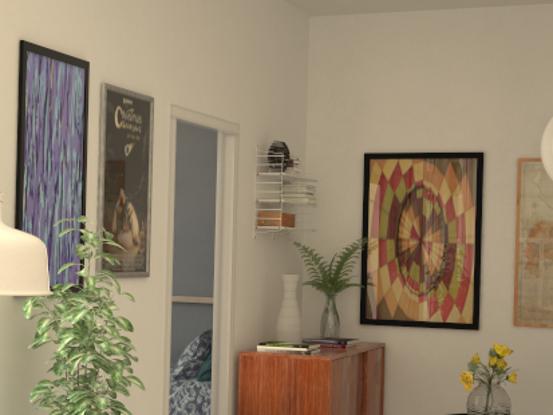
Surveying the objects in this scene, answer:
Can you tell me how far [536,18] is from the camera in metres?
7.63

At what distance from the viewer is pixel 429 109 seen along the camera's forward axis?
25.7ft

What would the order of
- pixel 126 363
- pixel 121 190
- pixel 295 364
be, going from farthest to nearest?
pixel 295 364 > pixel 121 190 > pixel 126 363

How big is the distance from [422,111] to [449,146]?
29 cm

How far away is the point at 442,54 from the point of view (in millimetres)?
7807

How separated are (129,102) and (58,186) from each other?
77 cm

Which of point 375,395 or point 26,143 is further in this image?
point 375,395

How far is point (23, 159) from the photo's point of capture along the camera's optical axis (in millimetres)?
4586

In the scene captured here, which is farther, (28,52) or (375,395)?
(375,395)

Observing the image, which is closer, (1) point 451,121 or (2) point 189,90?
(2) point 189,90

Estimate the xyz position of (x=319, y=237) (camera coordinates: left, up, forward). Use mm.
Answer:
(-285, -204, 8023)

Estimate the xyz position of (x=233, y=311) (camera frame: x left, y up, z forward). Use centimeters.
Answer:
(25, -60, 680)

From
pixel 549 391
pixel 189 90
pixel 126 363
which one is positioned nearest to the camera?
pixel 126 363

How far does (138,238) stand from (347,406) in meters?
2.03

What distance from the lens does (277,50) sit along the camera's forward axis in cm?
750

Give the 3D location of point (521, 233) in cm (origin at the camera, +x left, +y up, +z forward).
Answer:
(-153, -17, 758)

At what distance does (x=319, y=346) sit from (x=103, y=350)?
278 cm

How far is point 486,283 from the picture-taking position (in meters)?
7.65

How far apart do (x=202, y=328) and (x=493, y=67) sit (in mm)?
2626

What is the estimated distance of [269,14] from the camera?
7346 millimetres

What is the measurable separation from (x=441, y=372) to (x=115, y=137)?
3.27 meters

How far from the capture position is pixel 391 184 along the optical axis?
7.86 meters

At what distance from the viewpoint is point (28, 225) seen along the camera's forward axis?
4.64 metres
